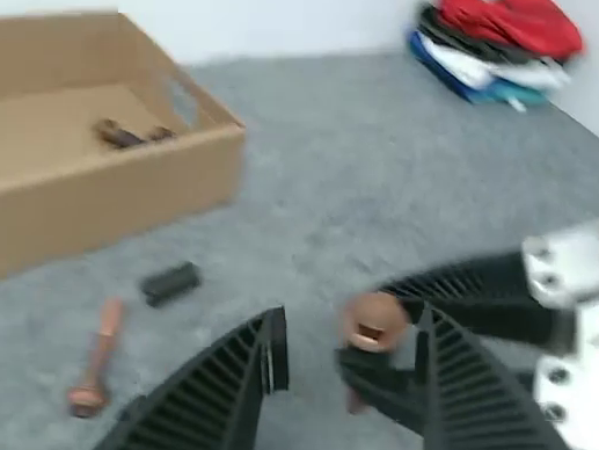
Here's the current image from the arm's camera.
1. how far the held bolt seen at (374, 320) from the surface at (170, 276)
1) 14.5 centimetres 2) 2.1 centimetres 3) 4.0 centimetres 4) 7.6 centimetres
1) 14.5 centimetres
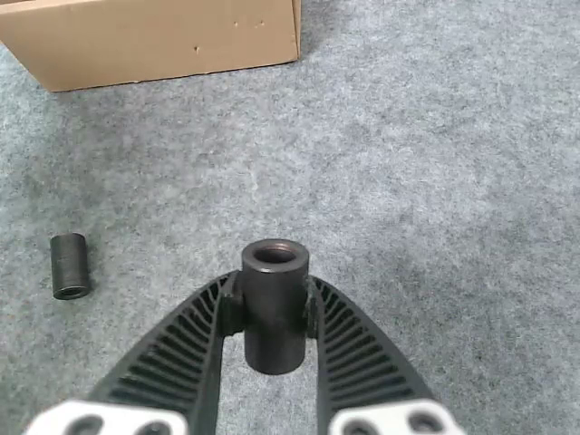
2. how far the black sleeve seen at (273, 335) from the surface at (476, 352)
1) 26.9 centimetres 2) 12.8 centimetres
2) 12.8 centimetres
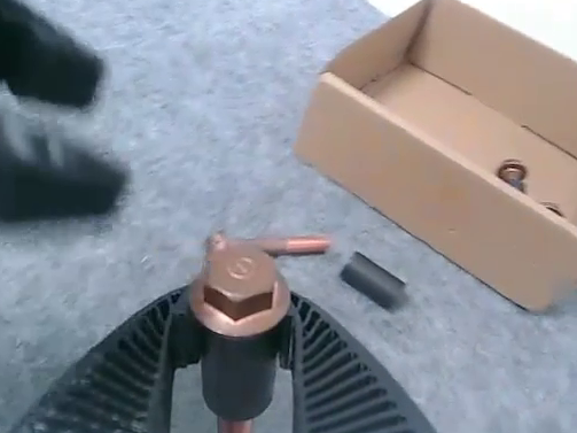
3. how far the black sleeve seen at (239, 376) from the copper bolt seen at (239, 278)
1) 4.0 centimetres 2) 6.1 centimetres 3) 2.6 centimetres
3) 2.6 centimetres
